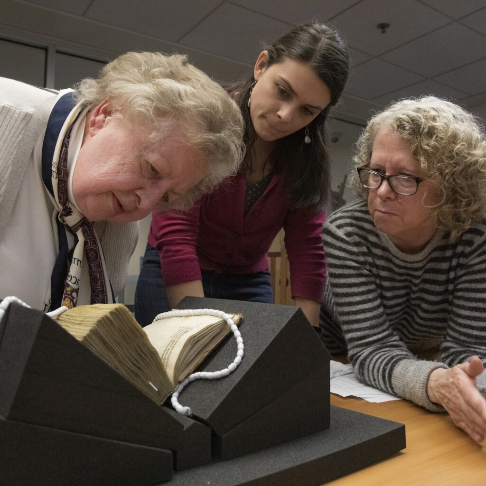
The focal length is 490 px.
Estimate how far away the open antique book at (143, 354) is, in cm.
61.4
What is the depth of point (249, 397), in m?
0.657
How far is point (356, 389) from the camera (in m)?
1.053
